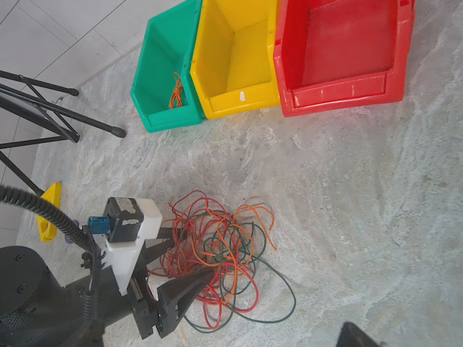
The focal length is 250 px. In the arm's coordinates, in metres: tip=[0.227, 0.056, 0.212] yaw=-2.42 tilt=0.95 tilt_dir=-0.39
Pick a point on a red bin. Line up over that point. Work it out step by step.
Red bin: pixel (334, 97)
Going straight down, the gripper lands at: (323, 304)
Error right in the image: about 0.046 m
Error up in the image: about 0.202 m
Image right, in the arm's axes = (cos(yaw), sin(yaw)) = (cos(-2.42), sin(-2.42)) = (-0.751, -0.661)
Image up, in the arm's axes = (-sin(yaw), cos(yaw)) = (0.661, -0.751)
Move = error right * image right + error up * image up = 0.046 * (-0.751, -0.661) + 0.202 * (0.661, -0.751) = (0.099, -0.182) m
Goal = tip + move = (0.227, 0.056) + (0.099, -0.182) = (0.326, -0.126) m
Distance to move = sqrt(0.099^2 + (-0.182)^2) = 0.207 m
Lined up to begin with (within 0.02 m)? 0.207 >= 0.02, so no
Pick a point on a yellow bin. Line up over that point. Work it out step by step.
Yellow bin: pixel (242, 103)
Going straight down, the gripper lands at: (323, 304)
Error right in the image: about -0.067 m
Error up in the image: about 0.239 m
Image right, in the arm's axes = (cos(yaw), sin(yaw)) = (cos(-2.42), sin(-2.42)) = (-0.751, -0.661)
Image up, in the arm's axes = (-sin(yaw), cos(yaw)) = (0.661, -0.751)
Move = error right * image right + error up * image up = -0.067 * (-0.751, -0.661) + 0.239 * (0.661, -0.751) = (0.208, -0.135) m
Goal = tip + move = (0.227, 0.056) + (0.208, -0.135) = (0.435, -0.079) m
Distance to move = sqrt(0.208^2 + (-0.135)^2) = 0.248 m
Lined up to begin with (within 0.02 m)? 0.248 >= 0.02, so no
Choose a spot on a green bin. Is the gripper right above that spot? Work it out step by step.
Green bin: pixel (142, 82)
Going straight down, the gripper lands at: (323, 304)
Error right in the image: about -0.237 m
Error up in the image: about 0.323 m
Image right, in the arm's axes = (cos(yaw), sin(yaw)) = (cos(-2.42), sin(-2.42)) = (-0.751, -0.661)
Image up, in the arm's axes = (-sin(yaw), cos(yaw)) = (0.661, -0.751)
Move = error right * image right + error up * image up = -0.237 * (-0.751, -0.661) + 0.323 * (0.661, -0.751) = (0.391, -0.086) m
Goal = tip + move = (0.227, 0.056) + (0.391, -0.086) = (0.618, -0.030) m
Distance to move = sqrt(0.391^2 + (-0.086)^2) = 0.400 m
Lined up (within 0.02 m)? 0.400 >= 0.02, so no
